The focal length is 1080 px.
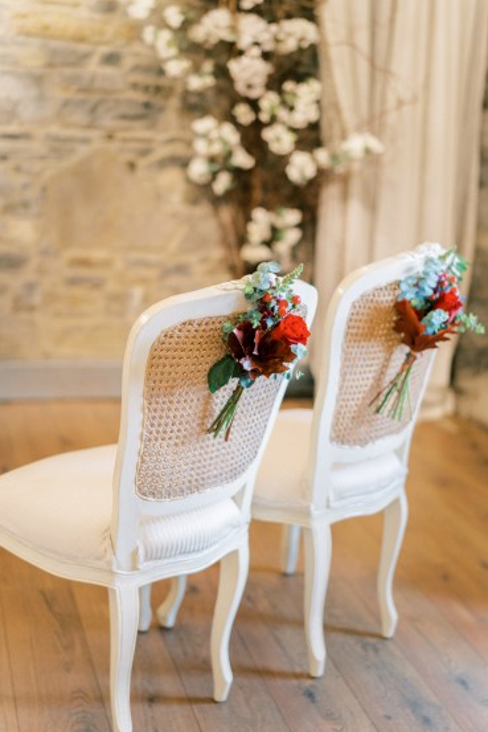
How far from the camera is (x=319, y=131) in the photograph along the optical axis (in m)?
4.89

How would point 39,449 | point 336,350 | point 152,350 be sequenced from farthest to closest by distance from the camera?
1. point 39,449
2. point 336,350
3. point 152,350

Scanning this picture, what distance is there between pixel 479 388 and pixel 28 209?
230 cm

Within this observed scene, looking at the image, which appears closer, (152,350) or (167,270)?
(152,350)

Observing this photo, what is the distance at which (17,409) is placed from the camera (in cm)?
474

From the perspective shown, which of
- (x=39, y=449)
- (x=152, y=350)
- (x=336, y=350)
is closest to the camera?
(x=152, y=350)

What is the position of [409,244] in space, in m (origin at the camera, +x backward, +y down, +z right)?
(-4.79, -0.54, 0.73)

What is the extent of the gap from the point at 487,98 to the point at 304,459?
271 centimetres

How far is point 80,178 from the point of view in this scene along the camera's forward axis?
4.75m

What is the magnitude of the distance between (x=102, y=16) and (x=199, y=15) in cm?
41

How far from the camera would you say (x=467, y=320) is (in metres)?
2.65

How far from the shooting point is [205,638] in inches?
116

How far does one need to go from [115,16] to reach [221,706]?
3.09 meters

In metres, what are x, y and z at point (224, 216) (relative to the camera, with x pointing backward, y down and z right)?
(-4.93, -0.68, -0.09)

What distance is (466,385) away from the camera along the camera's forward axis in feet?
17.2

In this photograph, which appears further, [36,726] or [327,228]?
[327,228]

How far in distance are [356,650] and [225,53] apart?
2.82 m

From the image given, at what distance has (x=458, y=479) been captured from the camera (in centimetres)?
422

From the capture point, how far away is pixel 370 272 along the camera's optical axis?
253cm

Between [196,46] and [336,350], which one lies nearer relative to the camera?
[336,350]

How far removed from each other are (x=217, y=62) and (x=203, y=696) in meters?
2.97

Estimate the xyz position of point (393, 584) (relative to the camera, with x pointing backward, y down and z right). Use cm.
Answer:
(-332, 67, 46)

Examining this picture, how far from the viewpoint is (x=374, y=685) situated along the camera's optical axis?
109 inches
